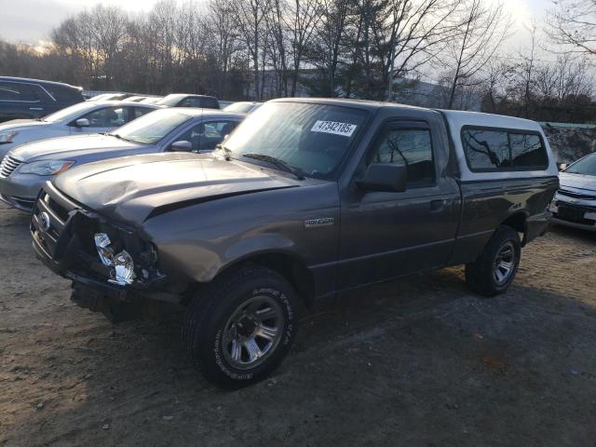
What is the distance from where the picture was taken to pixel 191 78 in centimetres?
4444

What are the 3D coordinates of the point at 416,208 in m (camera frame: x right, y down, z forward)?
(0.99, -0.13, 3.97)

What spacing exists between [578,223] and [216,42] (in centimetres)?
4093

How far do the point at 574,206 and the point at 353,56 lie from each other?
2490 cm

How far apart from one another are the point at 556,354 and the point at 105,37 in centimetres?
6849

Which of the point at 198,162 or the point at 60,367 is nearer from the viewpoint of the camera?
the point at 60,367

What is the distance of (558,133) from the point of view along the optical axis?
643 inches

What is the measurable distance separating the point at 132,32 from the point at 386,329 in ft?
199

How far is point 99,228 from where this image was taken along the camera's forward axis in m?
2.90

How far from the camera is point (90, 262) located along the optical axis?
115 inches

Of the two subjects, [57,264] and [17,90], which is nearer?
[57,264]

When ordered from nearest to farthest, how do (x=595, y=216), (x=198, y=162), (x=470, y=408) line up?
1. (x=470, y=408)
2. (x=198, y=162)
3. (x=595, y=216)

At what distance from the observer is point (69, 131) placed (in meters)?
7.97

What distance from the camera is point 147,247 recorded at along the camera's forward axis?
2689mm

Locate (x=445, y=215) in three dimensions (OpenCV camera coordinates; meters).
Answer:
(1.31, -0.07, 4.25)

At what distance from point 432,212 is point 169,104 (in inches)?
582

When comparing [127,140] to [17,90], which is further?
[17,90]

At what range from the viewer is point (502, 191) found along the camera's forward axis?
484 centimetres

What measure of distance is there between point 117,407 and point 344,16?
31.7 metres

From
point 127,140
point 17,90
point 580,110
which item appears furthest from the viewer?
point 580,110

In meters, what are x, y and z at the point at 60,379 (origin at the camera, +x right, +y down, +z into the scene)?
(-1.55, 1.02, 3.12)

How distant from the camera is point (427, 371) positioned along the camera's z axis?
144 inches

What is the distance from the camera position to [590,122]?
72.8ft
